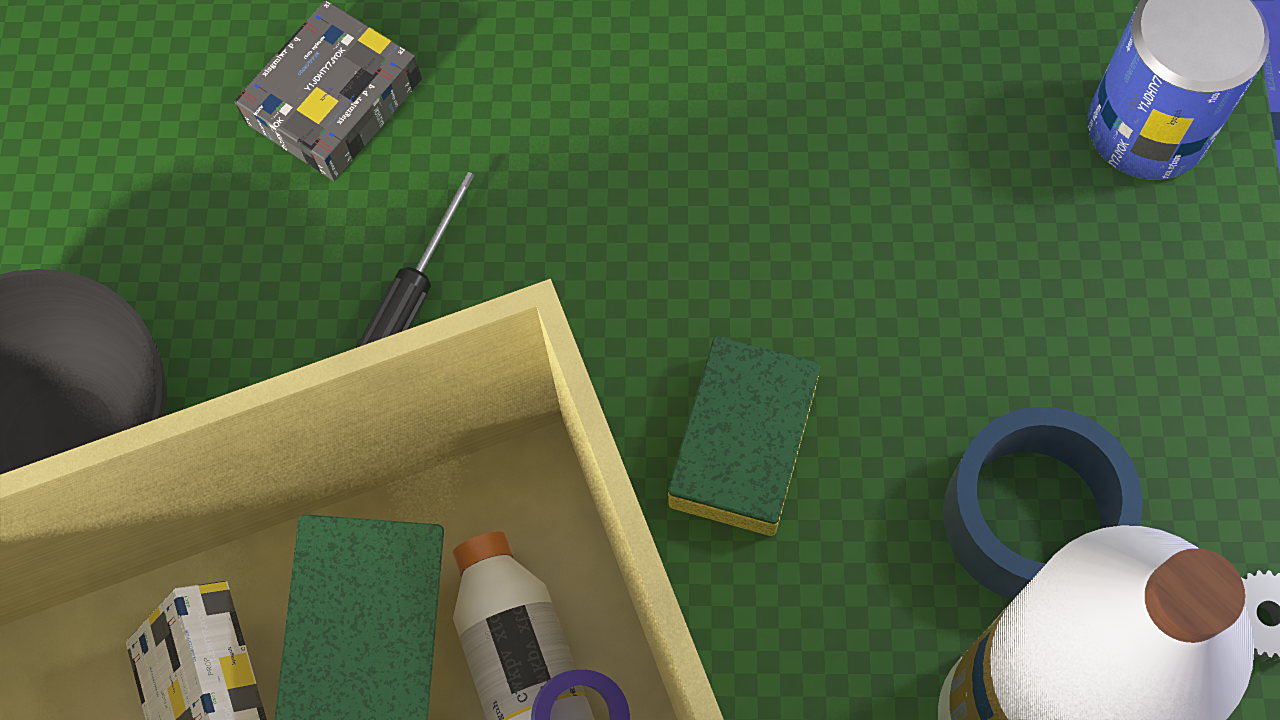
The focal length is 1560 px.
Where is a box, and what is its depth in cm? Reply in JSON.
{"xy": [329, 89], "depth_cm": 94.4}
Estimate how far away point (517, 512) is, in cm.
87.4
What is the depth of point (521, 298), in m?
0.738
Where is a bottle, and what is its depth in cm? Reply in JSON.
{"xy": [511, 633], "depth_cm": 79.7}
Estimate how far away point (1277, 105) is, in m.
1.737
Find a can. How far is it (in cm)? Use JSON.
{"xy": [1175, 83], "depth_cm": 84.1}
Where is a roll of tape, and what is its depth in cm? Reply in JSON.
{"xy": [1052, 441], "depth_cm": 85.8}
